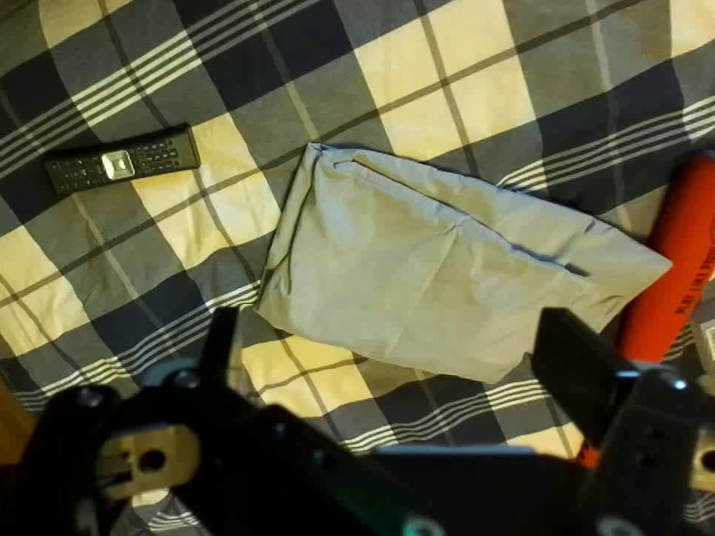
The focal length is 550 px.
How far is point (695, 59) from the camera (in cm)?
59.0
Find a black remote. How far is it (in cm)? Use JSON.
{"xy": [121, 159], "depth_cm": 65.6}
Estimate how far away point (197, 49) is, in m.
0.605
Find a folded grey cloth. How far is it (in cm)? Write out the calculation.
Location: (426, 260)
Edge pixels: (434, 373), (492, 184)
Size in pixels = √((492 - 434)² + (373 - 184)²) = 198 px
Physical size ≈ 26.1 cm
Depth = focal length · physical size / size in pixels = 550 · 26.1 / 198 = 72.5 cm
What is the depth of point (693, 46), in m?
0.585
